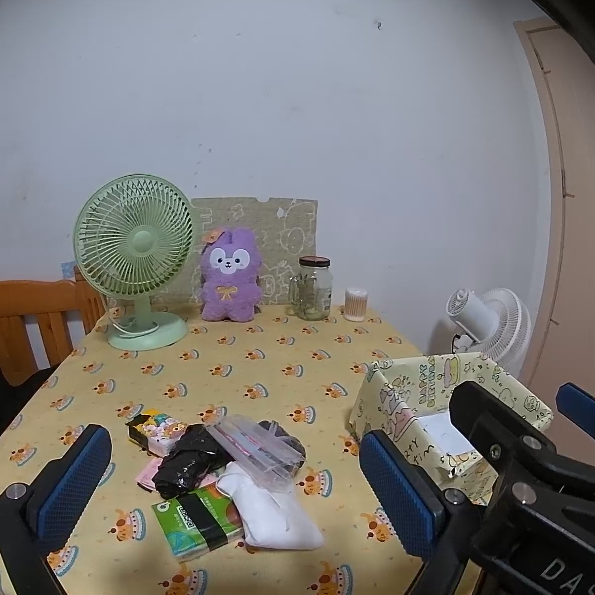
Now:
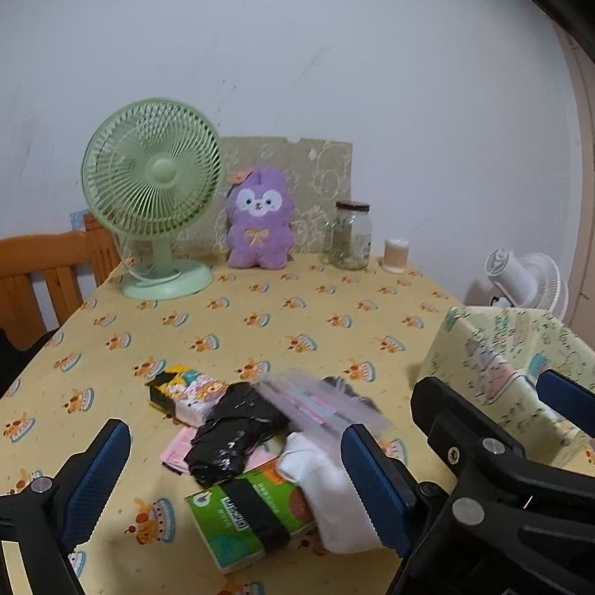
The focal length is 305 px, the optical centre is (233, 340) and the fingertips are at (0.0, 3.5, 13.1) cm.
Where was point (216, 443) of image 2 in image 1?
[175, 468]
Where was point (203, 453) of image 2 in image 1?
[165, 475]
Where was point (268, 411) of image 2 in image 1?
[214, 446]
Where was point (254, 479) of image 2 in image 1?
[201, 494]
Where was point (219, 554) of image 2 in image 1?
[174, 545]
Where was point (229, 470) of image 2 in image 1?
[183, 487]
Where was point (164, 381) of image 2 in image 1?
[140, 422]
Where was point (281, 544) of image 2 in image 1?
[221, 543]
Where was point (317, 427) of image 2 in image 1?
[245, 458]
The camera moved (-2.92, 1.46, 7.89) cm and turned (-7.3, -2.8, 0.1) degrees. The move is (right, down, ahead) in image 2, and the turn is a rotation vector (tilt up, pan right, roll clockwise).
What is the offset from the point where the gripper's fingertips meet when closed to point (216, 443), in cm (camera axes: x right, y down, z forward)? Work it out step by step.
Match in image 1: (175, 468)
Lens distortion: too large to triangulate
Depth ~ 19.8 cm
Right of the camera ~ -1.1 cm
Down from the camera ~ 6.9 cm
Offset = (right, down, depth) - fingertips = (-1.1, 6.9, 19.8) - (0.0, 3.5, 13.1) = (-1.1, 3.4, 6.7) cm
Between the fingers? no
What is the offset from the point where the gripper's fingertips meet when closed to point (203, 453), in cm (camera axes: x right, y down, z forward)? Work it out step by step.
Match in image 1: (165, 475)
Lens distortion: too large to triangulate
Depth ~ 19.3 cm
Right of the camera ~ -2.0 cm
Down from the camera ~ 7.5 cm
Offset = (right, down, depth) - fingertips = (-2.0, 7.5, 19.3) - (0.0, 3.5, 13.1) = (-2.0, 4.0, 6.2) cm
Between the fingers? no
